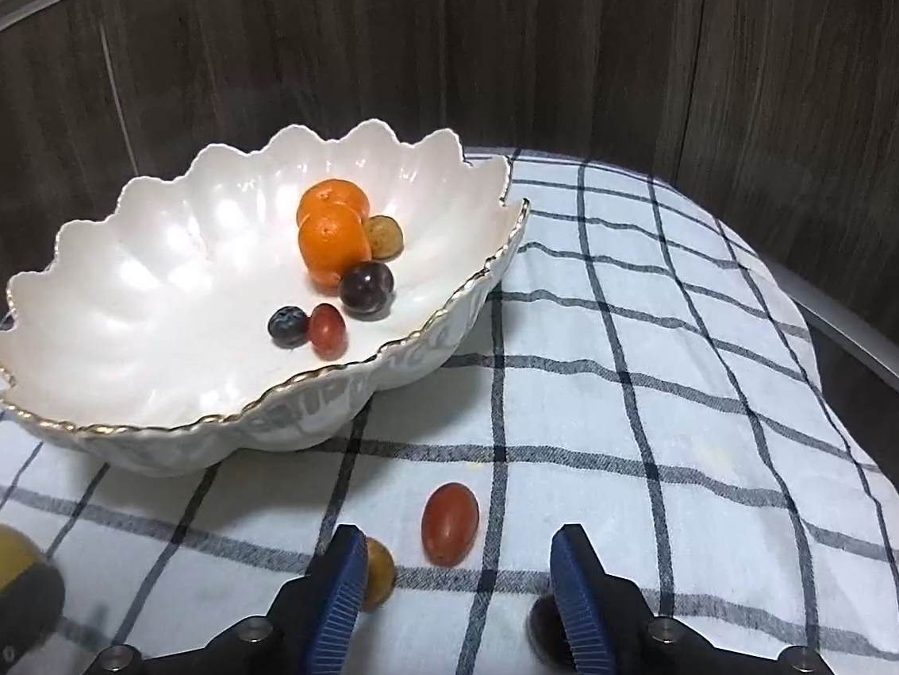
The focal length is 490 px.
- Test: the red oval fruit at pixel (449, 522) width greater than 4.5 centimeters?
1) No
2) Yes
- 1
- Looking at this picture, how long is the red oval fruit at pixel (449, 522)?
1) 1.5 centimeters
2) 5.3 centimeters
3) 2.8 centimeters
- 3
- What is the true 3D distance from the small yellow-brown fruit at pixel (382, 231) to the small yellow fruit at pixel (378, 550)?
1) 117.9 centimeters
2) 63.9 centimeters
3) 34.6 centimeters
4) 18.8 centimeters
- 4
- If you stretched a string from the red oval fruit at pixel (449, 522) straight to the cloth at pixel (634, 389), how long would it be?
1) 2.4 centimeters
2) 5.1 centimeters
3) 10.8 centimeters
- 3
